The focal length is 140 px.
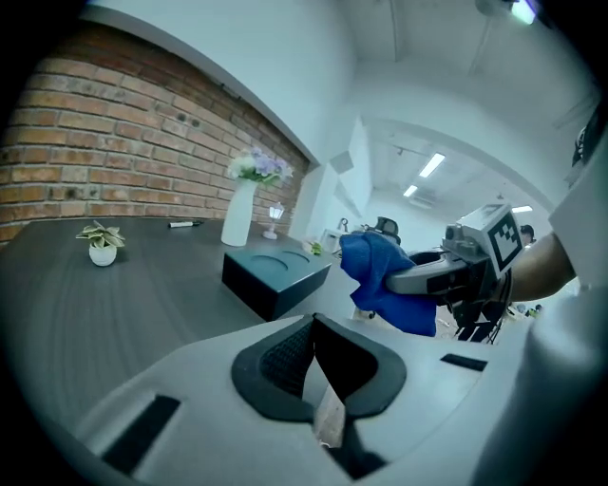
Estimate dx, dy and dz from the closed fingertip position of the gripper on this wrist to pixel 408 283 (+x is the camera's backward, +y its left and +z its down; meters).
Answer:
(-0.033, -0.107, -0.008)

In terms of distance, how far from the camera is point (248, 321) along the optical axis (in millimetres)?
208

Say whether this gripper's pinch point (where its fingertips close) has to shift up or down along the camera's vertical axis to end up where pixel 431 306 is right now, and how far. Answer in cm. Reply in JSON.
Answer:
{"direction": "down", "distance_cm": 2.2}

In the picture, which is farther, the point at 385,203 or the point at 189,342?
the point at 385,203

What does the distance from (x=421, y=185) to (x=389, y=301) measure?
5.66 metres

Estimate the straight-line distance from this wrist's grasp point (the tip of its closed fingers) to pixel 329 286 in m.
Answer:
0.32

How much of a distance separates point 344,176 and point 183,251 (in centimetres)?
209.2

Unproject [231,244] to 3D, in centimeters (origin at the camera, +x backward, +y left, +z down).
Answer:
(-47.2, 26.9, 0.2)

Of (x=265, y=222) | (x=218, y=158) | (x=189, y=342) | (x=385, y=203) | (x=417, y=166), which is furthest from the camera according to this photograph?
(x=385, y=203)

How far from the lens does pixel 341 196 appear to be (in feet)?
8.16

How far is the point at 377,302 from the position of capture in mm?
156

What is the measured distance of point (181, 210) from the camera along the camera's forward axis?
54.6 centimetres

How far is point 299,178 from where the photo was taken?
1314 mm

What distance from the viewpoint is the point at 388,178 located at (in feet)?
14.91

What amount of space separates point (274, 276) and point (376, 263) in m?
0.17

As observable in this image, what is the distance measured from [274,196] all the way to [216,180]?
50.9cm

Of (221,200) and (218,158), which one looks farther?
(221,200)

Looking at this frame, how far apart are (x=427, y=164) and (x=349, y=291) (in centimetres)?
407.9

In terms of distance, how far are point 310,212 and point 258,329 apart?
1.36 metres

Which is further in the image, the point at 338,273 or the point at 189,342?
the point at 338,273

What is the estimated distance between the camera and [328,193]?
1554 mm

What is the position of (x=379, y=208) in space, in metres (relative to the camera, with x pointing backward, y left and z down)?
(-5.144, -2.788, -1.381)

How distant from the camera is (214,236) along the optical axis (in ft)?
1.62

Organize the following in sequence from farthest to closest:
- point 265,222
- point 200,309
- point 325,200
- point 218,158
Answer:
point 325,200 → point 265,222 → point 218,158 → point 200,309

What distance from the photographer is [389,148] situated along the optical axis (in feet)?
9.36

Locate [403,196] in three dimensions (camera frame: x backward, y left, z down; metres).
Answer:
(-4.741, -3.648, -1.831)

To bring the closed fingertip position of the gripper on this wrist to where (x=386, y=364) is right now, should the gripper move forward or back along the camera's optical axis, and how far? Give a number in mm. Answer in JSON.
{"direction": "back", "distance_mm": 67}
